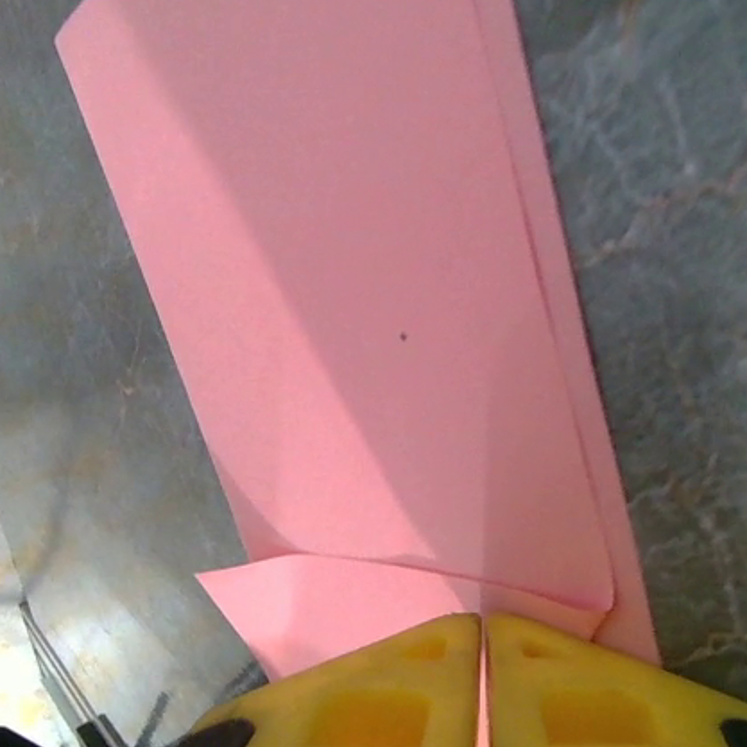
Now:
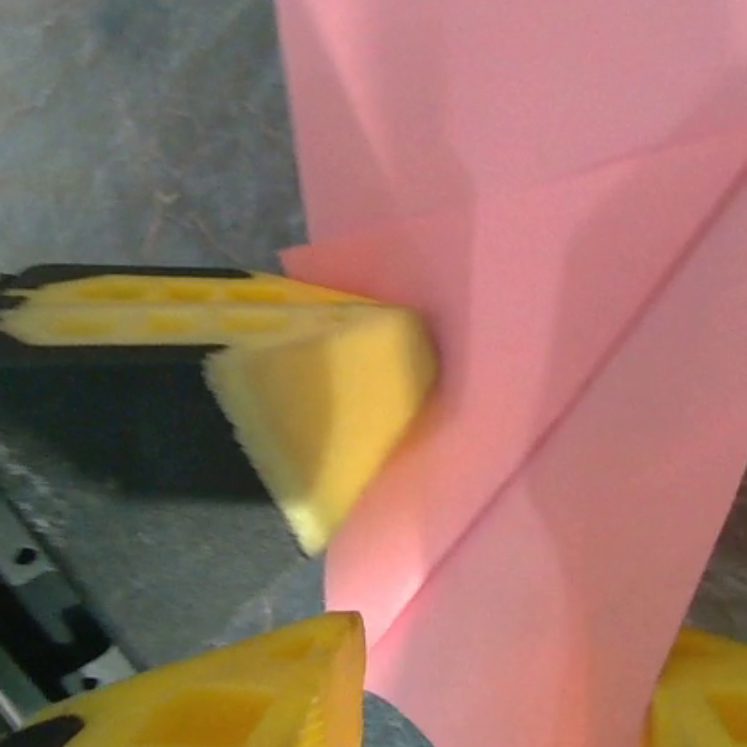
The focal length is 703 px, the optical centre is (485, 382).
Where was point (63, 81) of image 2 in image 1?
[24, 241]
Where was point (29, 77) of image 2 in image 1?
out of view
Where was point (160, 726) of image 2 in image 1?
on the gripper
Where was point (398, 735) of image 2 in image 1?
out of view
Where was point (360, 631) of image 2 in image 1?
on the gripper
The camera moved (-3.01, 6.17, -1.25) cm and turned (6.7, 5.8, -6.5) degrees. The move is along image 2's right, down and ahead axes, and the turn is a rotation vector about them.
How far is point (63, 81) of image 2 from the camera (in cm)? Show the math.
Match in image 1: (24, 241)
Lens distortion: small
Without the rotation = (24, 241) rotated by (-6.7, -5.8, 6.5) degrees = (-58, 260)
Shift in y = 260 - 81 = 179 px
Pixels from centre = 260 - 382 = -122 px
Depth = (focal length × move down - pixels from centre × move ahead) / shift = (703 × 6.17 - (-122) × (-1.25)) / 179 = (4337.51 - 152.5) / 179 = 4185.01 / 179 = 23.4 cm
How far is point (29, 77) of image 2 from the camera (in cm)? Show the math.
Match in image 1: out of view, so can't triangulate
Depth by eye ≈ 25.3 cm
